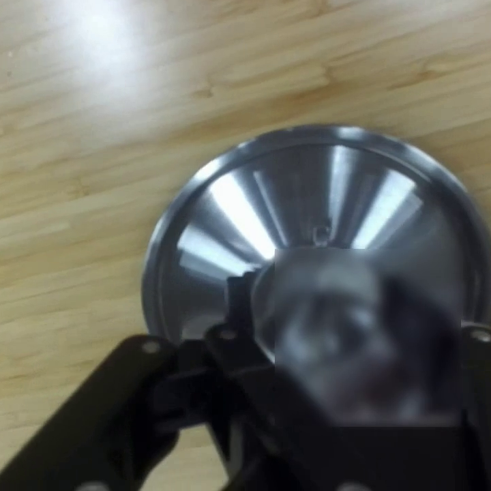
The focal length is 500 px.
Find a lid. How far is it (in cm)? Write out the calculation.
Pixel: (305, 205)
Edges: (150, 239), (481, 218)
Size in pixels = √((481 − 150)² + (239 − 218)²) = 332 px
Physical size ≈ 11.1 cm
Depth = focal length × physical size / size in pixels = 500 × 11.1 / 332 = 16.7 cm
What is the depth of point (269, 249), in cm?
16.8
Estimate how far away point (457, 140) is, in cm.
16.6
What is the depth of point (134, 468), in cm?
10.4
